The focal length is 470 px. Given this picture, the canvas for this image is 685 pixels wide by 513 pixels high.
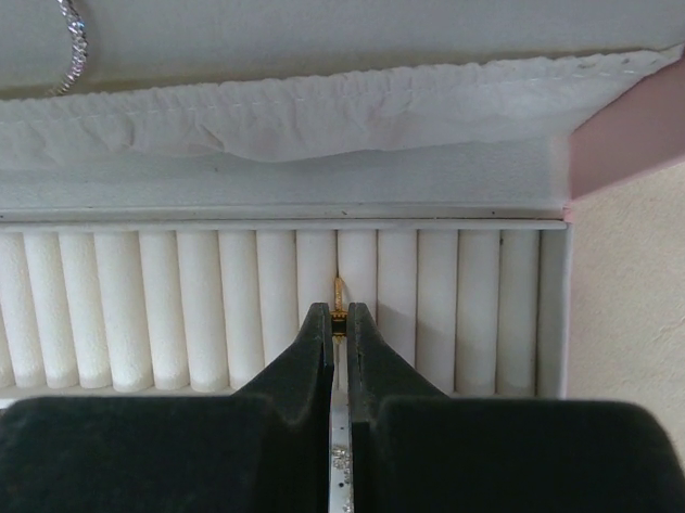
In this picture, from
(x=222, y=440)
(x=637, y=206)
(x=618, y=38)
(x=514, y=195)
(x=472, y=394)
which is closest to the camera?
(x=222, y=440)

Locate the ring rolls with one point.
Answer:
(202,310)

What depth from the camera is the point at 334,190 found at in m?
0.139

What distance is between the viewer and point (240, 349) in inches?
6.41

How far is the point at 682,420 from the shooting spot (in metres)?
0.224

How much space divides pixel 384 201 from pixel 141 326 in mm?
96

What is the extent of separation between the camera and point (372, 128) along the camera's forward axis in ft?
0.345

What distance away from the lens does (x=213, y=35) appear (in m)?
0.080

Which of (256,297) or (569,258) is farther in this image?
(256,297)

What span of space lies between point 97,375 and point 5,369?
3.6 cm

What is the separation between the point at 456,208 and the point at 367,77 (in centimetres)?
6.1

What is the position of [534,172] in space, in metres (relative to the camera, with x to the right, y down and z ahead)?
(0.054, -0.024, 0.133)

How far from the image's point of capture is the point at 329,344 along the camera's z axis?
10.8 centimetres

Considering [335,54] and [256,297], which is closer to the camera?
[335,54]

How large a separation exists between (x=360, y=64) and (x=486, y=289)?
9.1 centimetres

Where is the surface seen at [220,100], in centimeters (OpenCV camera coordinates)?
(-2.4, -3.1, 9.5)

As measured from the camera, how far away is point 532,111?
0.334ft

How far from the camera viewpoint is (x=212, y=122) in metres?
0.099
